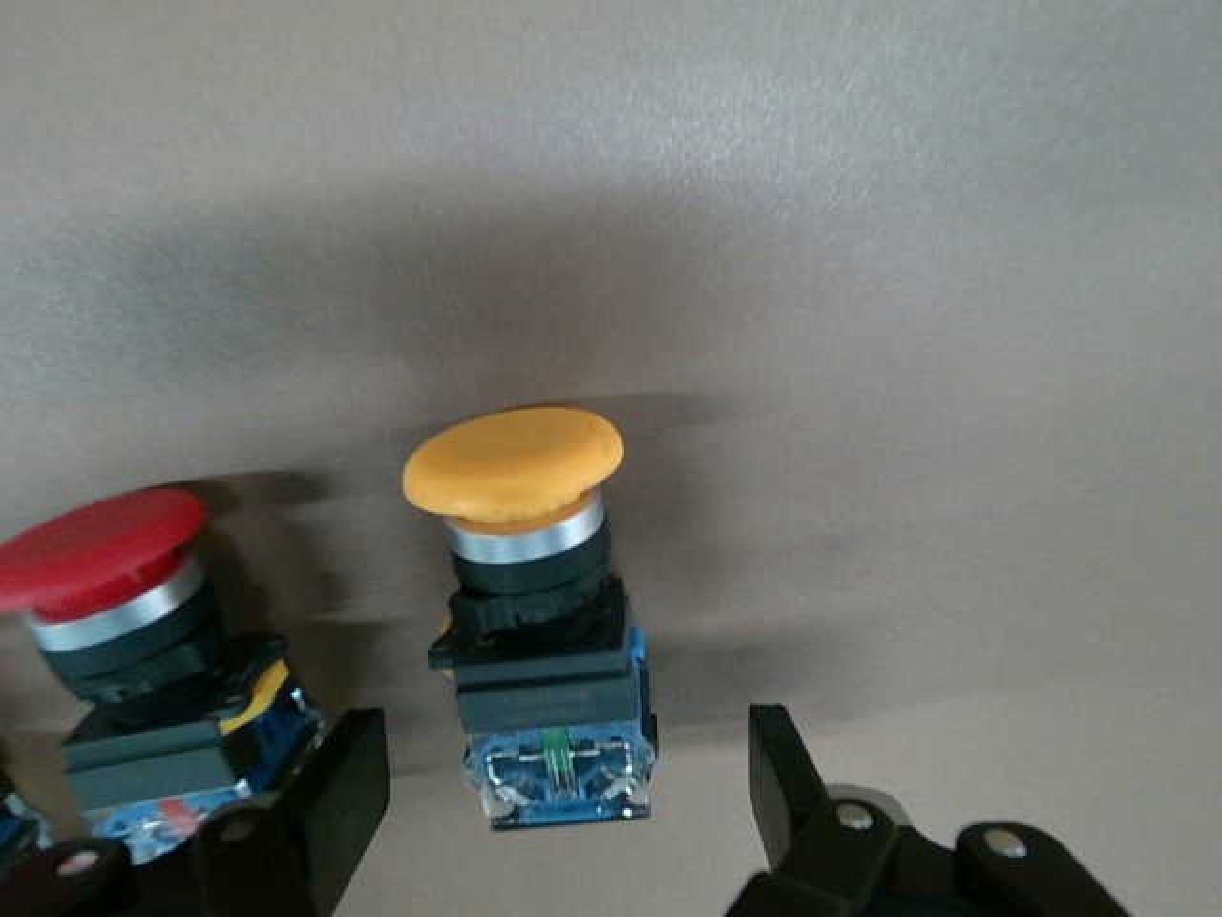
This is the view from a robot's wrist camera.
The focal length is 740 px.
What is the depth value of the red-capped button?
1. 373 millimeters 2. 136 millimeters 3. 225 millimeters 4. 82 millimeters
2
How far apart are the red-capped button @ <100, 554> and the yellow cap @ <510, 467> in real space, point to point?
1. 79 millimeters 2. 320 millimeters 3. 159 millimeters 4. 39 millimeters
1
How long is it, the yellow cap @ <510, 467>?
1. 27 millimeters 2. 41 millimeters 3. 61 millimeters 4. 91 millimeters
2
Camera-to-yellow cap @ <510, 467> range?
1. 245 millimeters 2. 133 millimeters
2
